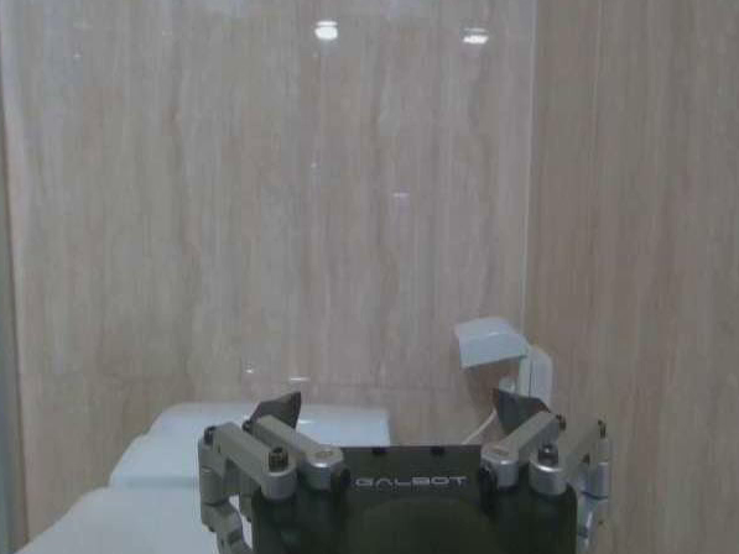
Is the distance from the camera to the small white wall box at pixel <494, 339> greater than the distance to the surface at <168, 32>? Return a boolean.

False

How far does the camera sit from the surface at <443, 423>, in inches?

The depth of the surface at <443, 423> is 32.3 inches.

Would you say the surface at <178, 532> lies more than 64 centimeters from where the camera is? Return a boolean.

False

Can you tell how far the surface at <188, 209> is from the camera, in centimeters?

The surface at <188, 209> is at a depth of 81.9 centimeters.

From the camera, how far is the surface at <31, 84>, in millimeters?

The surface at <31, 84> appears at a camera distance of 829 millimeters.

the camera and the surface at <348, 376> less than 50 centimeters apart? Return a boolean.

False

